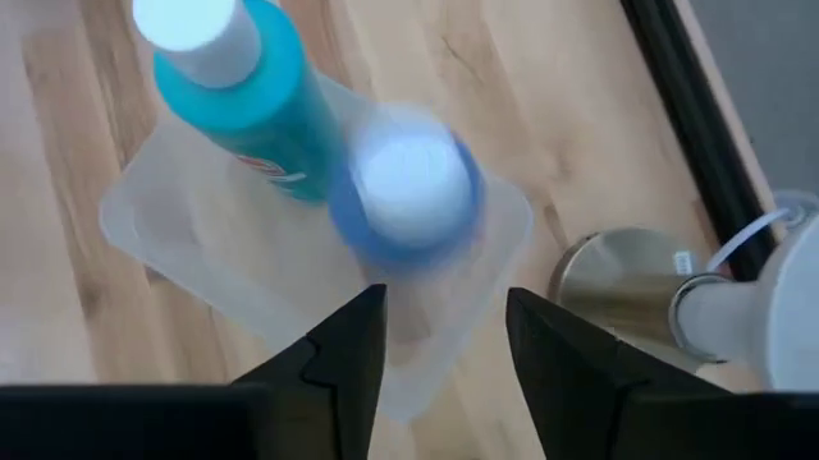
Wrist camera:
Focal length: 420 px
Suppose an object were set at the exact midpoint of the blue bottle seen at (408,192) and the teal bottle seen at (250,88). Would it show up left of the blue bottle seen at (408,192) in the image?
Yes
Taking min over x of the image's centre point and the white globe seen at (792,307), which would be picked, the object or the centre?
The centre
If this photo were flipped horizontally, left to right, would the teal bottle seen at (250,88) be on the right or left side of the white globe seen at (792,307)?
Right
